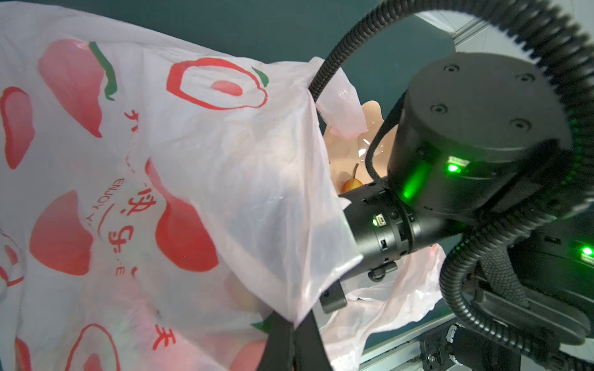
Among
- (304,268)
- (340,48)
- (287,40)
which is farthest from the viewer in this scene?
(287,40)

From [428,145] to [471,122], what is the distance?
0.02 meters

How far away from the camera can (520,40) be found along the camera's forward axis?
0.213ft

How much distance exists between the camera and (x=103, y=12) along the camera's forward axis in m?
0.26

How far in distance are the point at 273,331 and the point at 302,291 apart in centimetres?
1.6

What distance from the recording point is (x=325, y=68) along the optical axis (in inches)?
4.72

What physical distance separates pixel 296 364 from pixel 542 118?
124 millimetres

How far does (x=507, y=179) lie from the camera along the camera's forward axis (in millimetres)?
96

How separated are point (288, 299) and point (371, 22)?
4.48 inches

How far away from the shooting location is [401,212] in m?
0.14

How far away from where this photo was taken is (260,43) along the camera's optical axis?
0.36 metres

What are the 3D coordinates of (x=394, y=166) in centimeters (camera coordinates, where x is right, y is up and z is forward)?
(5.6, 1.0, 12.7)

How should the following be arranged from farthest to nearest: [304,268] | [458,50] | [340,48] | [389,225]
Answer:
[458,50], [389,225], [340,48], [304,268]

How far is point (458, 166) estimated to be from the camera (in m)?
0.10

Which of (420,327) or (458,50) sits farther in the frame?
(458,50)

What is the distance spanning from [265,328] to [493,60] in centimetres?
15.3

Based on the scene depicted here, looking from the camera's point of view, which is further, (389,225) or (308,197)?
(389,225)

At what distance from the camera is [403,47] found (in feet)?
1.83

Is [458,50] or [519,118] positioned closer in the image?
[519,118]

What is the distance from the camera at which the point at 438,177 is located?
10.5 cm

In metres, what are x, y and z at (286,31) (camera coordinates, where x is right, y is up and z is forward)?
(-0.019, 0.258, 0.387)

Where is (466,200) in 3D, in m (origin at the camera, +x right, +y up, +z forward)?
(0.084, -0.007, 0.110)
